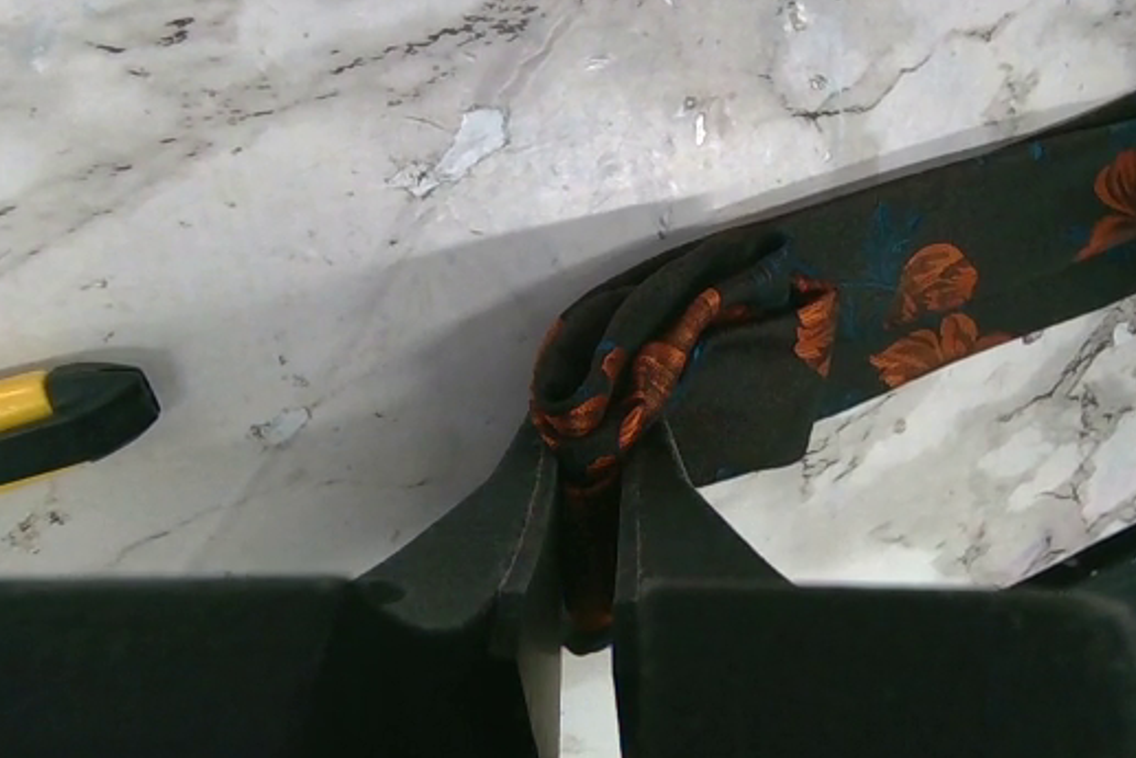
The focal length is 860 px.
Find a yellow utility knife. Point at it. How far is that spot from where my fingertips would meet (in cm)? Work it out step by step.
Where the fingertips would meet: at (600, 429), depth ≈ 14.9 cm
Yellow utility knife: at (14, 429), depth ≈ 10.9 cm
Forward = object depth − fingertip depth = 10.9 − 14.9 = -4.0 cm
Right of the fingertips ≈ -7.3 cm
Down from the fingertips ≈ -0.5 cm
Straight-line distance = √(forward² + right² + down²) = √((-4.0)² + (-7.3)² + (-0.5)²) = 8.3 cm
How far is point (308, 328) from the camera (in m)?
0.132
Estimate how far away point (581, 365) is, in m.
0.137
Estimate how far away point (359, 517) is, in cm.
14.7
